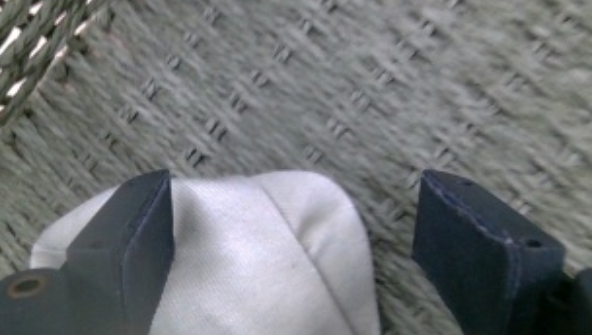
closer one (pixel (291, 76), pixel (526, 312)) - pixel (526, 312)
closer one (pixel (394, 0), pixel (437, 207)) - pixel (437, 207)
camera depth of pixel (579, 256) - 12.3 cm
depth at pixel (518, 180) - 12.5 cm
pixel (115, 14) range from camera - 13.6 cm
